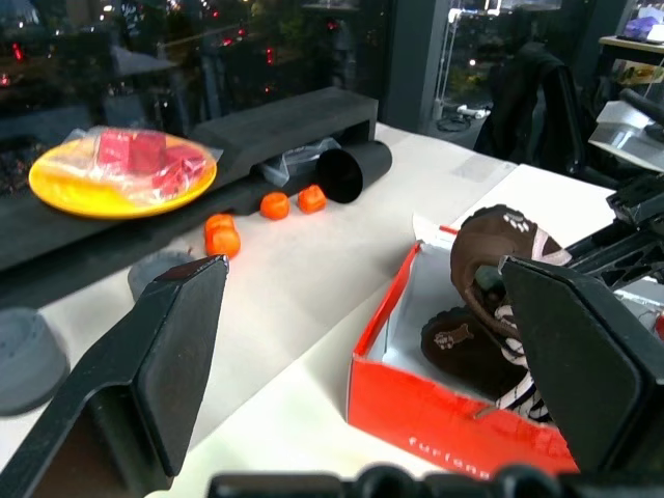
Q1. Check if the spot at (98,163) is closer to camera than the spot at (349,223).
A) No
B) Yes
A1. B

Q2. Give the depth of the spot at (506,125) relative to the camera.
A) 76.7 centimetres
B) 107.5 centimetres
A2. B

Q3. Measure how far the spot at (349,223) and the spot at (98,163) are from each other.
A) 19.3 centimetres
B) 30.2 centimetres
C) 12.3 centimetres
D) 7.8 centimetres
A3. B

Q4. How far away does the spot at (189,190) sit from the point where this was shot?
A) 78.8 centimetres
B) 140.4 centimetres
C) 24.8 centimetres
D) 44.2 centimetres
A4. D

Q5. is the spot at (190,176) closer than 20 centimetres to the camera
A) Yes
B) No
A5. B

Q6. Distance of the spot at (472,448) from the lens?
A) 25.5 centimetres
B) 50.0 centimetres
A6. A

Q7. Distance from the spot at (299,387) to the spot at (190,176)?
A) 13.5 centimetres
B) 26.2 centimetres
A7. B

